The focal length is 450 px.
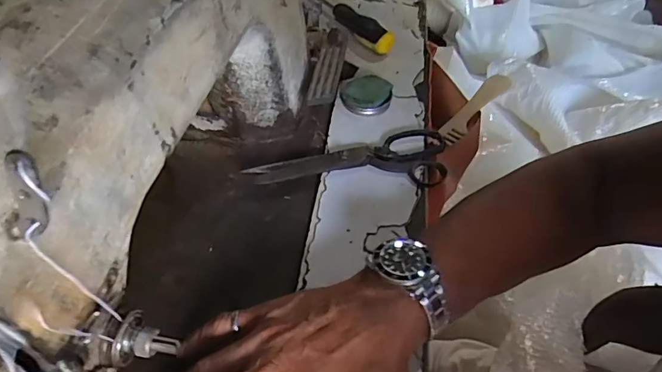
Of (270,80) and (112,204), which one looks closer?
(112,204)

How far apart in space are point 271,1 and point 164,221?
20.4 centimetres

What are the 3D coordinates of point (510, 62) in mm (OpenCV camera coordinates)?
(490, -338, 1199)

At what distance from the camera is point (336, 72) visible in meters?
0.440

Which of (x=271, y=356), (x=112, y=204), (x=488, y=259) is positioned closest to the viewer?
(x=112, y=204)

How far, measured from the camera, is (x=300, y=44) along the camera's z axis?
0.443 m

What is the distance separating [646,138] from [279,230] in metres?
0.305

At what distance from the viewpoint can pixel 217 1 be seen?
0.833ft

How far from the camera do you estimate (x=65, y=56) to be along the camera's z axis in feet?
0.551

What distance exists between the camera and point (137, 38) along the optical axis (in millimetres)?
192

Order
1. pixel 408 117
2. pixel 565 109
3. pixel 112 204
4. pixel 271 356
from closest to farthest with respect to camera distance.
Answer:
1. pixel 112 204
2. pixel 271 356
3. pixel 408 117
4. pixel 565 109

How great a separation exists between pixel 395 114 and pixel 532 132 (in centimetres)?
70.7

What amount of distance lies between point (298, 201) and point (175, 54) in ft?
0.711

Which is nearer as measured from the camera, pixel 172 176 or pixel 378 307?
pixel 378 307

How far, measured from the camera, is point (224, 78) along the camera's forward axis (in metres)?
0.383

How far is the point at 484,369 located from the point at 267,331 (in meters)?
0.320

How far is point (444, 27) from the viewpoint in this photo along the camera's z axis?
63.97 inches

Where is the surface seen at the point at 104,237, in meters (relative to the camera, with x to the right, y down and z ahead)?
(-0.088, 0.020, 0.183)

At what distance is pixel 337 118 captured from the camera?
47.4 cm

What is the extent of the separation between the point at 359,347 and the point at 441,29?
156.0cm

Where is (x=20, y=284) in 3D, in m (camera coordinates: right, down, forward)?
(-0.094, 0.030, 0.145)

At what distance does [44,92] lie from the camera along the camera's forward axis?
15.5 cm

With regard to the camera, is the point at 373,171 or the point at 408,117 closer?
the point at 373,171
